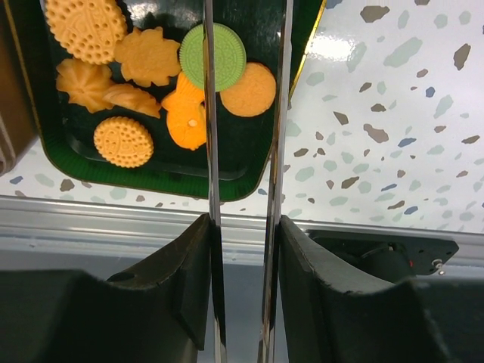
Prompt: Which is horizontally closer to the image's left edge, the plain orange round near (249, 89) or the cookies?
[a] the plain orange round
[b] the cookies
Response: [b] the cookies

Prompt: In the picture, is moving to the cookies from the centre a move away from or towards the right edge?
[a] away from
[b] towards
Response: [a] away from

